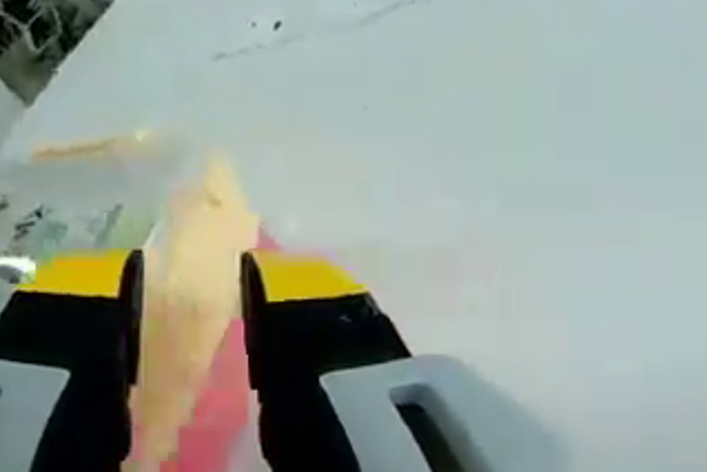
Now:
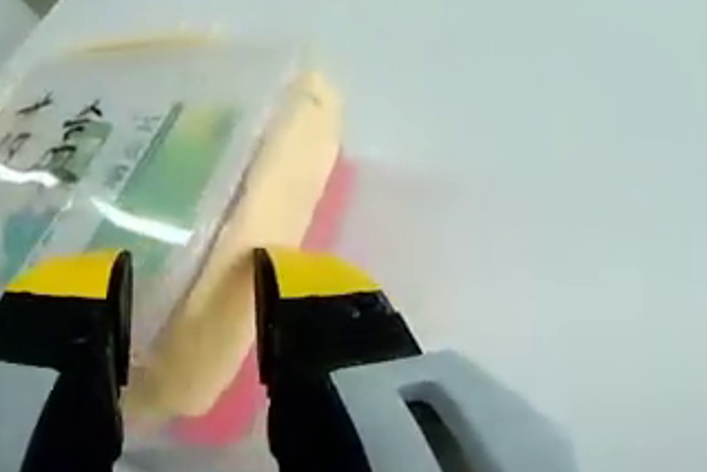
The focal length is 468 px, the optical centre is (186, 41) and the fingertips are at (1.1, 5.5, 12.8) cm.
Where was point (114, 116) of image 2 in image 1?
[64, 217]
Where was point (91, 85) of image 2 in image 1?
[40, 189]
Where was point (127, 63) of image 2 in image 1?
[71, 167]
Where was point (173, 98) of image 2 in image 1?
[114, 200]
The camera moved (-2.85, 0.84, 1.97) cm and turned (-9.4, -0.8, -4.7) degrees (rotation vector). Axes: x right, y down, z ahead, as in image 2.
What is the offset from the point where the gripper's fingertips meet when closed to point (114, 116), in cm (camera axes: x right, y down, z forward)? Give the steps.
Match in image 1: (64, 217)
Lens distortion: too large to triangulate
Depth by eye ≈ 19.3 cm
Right of the camera ≈ -3.1 cm
Down from the camera ≈ 3.2 cm
From the fingertips = (right, down, depth) − fingertips = (-3.1, 3.2, 19.3) − (1.1, 5.5, 12.8) = (-4.2, -2.3, 6.5) cm
Between the fingers? no
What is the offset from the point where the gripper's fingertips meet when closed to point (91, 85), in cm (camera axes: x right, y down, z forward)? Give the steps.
Match in image 1: (40, 189)
Lens distortion: too large to triangulate
Depth by eye ≈ 22.6 cm
Right of the camera = (x − centre x) × depth / focal length = (91 − 186) × 22.6 / 468 = -4.6 cm
Down from the camera = (y − centre y) × depth / focal length = (85 − 41) × 22.6 / 468 = 2.1 cm
From the fingertips = (right, down, depth) − fingertips = (-4.6, 2.1, 22.6) − (1.1, 5.5, 12.8) = (-5.7, -3.4, 9.8) cm
Between the fingers? no
